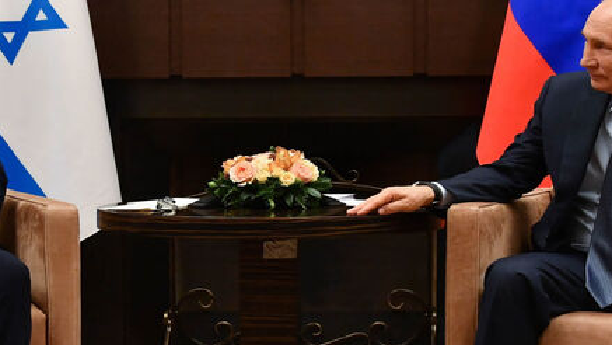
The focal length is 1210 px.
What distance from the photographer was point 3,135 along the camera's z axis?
3561mm

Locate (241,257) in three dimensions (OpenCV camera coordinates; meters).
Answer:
(-0.16, 0.20, 2.91)

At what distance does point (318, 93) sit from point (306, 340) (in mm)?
875

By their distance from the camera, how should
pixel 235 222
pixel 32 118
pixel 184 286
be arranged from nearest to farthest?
pixel 235 222 → pixel 32 118 → pixel 184 286

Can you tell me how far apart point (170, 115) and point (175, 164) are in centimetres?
24

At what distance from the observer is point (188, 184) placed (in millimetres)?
4169

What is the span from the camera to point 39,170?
11.7ft

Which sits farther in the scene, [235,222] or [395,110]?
[395,110]

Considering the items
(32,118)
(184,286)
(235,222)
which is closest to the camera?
(235,222)

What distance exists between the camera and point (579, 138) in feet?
9.25

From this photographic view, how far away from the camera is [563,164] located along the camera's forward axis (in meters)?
2.82

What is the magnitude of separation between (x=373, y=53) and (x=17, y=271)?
160 cm

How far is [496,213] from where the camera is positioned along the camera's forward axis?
9.24 feet

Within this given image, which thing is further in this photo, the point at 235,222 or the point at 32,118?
the point at 32,118

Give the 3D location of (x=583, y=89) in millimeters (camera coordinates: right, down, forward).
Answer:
(656, -197, 2889)

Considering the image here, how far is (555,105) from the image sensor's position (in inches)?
115

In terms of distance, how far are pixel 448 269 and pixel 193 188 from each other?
1.60 meters

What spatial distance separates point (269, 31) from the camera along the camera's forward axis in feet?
12.9

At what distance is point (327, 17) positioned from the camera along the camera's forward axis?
12.8 feet

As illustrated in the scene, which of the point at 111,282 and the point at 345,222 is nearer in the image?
the point at 345,222

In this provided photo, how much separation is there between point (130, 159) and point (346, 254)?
0.81 m

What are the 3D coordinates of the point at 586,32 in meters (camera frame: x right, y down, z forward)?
(0.64, -0.32, 2.79)

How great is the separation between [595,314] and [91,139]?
65.2 inches
